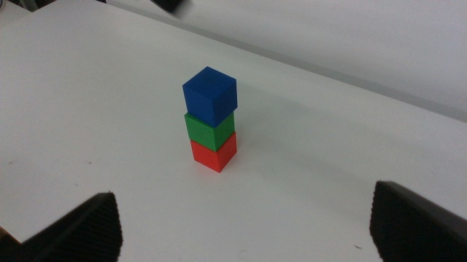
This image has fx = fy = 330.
the blue cube near x=209, y=89 left/right of gripper - Left.
the green cube near x=208, y=135 axial distance ahead of gripper - 32.0cm.
gripper advance to level with the blue cube near x=209, y=89 - 30.8cm.
the green cube near x=208, y=135 sideways distance from gripper - 4.1cm to the left.
